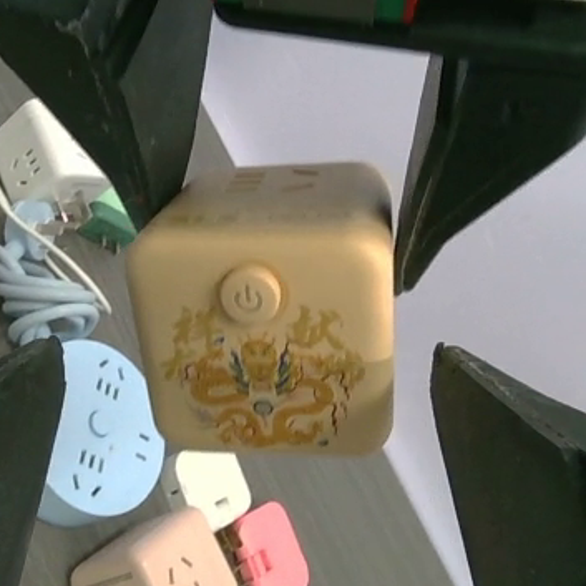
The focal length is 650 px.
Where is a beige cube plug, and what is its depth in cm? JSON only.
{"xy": [263, 273], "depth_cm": 12.8}
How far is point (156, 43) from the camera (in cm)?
12.8
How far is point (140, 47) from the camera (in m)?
0.120
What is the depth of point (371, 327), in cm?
13.0
